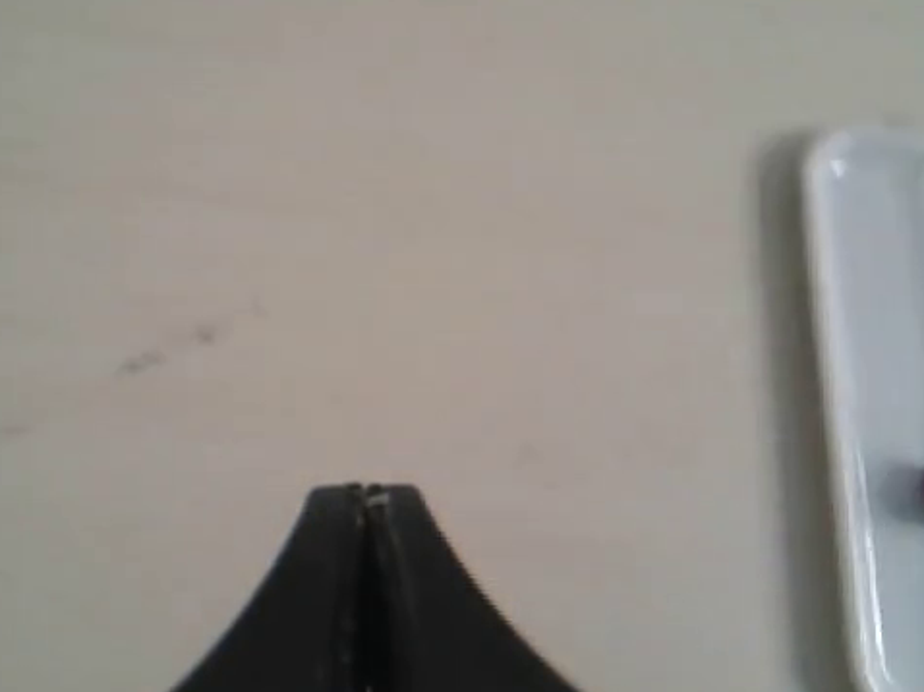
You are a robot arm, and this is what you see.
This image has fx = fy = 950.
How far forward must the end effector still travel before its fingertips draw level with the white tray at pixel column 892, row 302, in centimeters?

Roughly 29.1 centimeters

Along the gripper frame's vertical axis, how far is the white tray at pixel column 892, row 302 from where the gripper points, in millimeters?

75 millimeters down

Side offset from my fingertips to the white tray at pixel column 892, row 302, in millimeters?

233 millimeters right

